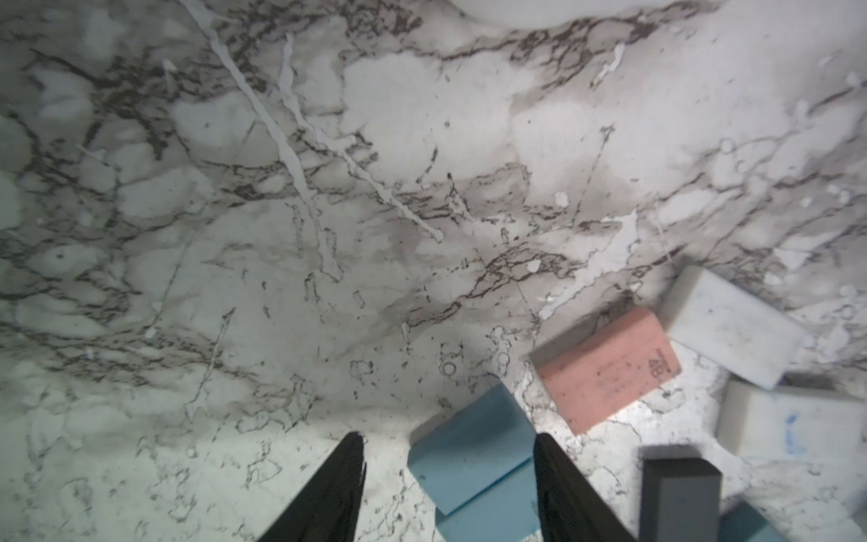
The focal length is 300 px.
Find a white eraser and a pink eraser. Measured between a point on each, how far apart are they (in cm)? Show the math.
White eraser: at (732, 324), depth ≈ 10.1 cm
Pink eraser: at (606, 366), depth ≈ 10.3 cm
Gap in the image plane ≈ 4.3 cm
Depth gap = 10.3 − 10.1 = 0.2 cm
Distance = √(gap in the image plane² + depth gap²) = √(4.3² + 0.2²) = 4.3 cm
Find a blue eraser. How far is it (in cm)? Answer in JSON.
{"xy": [469, 450], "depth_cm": 10.7}
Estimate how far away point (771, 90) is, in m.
0.10
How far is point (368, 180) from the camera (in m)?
0.10
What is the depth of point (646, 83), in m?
0.10
